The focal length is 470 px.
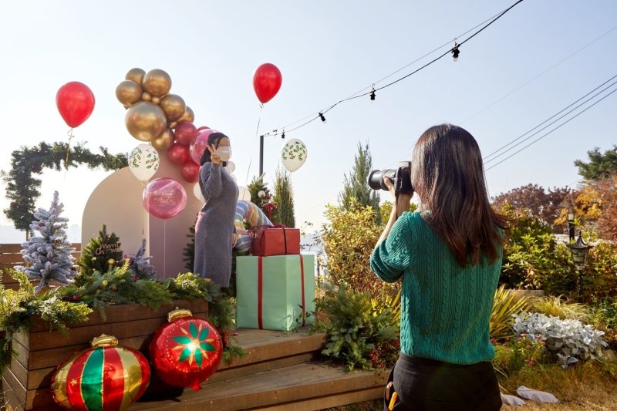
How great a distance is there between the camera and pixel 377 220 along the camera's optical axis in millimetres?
10773

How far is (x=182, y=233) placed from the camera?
253 inches

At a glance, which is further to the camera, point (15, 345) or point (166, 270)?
point (166, 270)

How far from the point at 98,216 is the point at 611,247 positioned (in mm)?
6708

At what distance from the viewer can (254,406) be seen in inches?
125

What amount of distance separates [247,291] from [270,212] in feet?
7.74

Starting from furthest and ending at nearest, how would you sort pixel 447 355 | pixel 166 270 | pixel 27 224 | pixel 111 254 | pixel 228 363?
pixel 27 224 → pixel 166 270 → pixel 111 254 → pixel 228 363 → pixel 447 355

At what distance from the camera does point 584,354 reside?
4.57 m

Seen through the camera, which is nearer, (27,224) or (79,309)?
(79,309)

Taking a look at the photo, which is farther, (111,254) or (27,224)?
(27,224)

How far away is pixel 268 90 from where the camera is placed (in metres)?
5.90

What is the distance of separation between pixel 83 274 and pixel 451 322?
3.56 metres

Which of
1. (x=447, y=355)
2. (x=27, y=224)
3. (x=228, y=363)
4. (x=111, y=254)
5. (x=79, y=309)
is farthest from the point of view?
(x=27, y=224)

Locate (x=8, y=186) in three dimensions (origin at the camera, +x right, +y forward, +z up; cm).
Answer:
(-701, 1096, 45)

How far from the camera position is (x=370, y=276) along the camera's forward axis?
19.4ft

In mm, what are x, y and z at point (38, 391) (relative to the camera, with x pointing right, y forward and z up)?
(-1468, 2553, -1010)

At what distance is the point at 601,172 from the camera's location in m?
26.6

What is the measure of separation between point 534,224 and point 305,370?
15.1 ft

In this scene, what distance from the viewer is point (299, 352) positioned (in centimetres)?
392

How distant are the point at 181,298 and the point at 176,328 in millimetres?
305

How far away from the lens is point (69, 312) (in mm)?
2527

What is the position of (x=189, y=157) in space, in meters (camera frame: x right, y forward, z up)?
(-1.61, 6.34, 0.65)

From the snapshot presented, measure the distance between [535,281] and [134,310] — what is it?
16.1 feet
